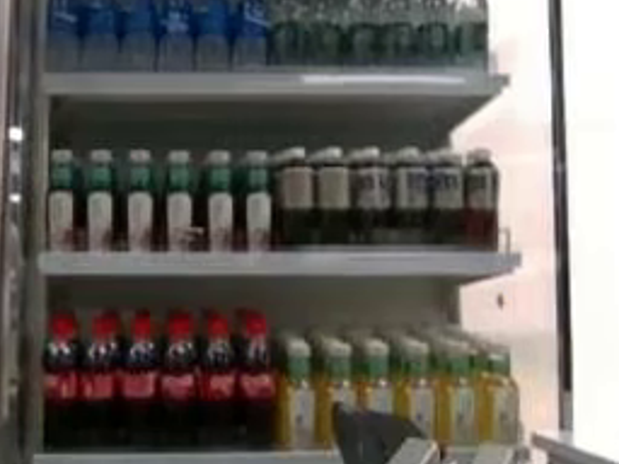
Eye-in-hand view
Taking depth into account, what's the distance between pixel (400, 134) and pixel (332, 223) (metres)? 0.43 meters
How far are pixel (397, 39) and pixel (122, 141) from each other (metres)? 0.61 meters
camera to pixel (35, 32) distance pls
Give it in metres. 1.39 meters
Is pixel (61, 404) nearer to the point the photo was taken from than pixel (400, 134)? yes
Range to pixel (332, 223) (metres)? 1.52 meters
From this vantage point, how far off is pixel (122, 141) (metres)? 1.72 meters
Camera-to-pixel (296, 59) range (metres)? 1.57 meters
